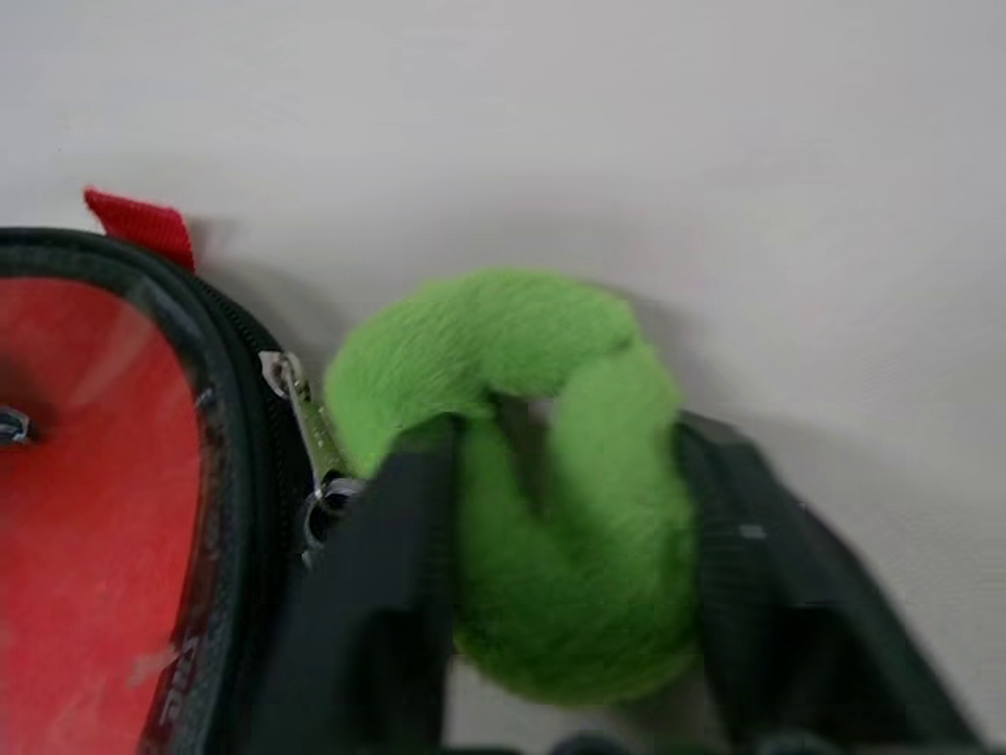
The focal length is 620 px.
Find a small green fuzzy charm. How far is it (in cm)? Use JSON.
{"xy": [574, 614], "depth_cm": 7.7}
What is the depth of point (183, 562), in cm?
10.1
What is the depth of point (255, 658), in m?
0.09
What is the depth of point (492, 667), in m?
0.08
